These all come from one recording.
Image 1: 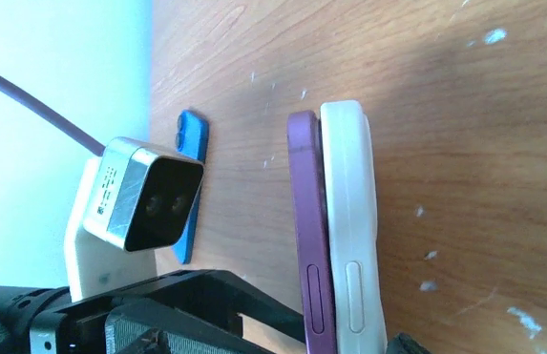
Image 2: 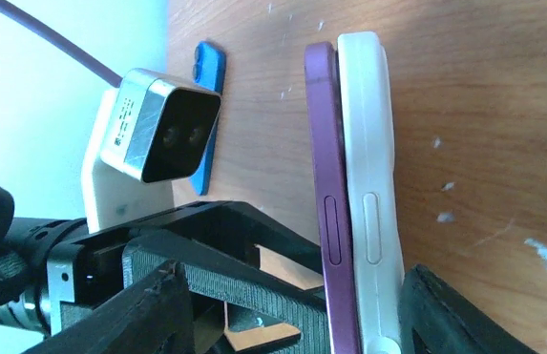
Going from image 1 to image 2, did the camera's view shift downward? yes
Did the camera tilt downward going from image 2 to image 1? no
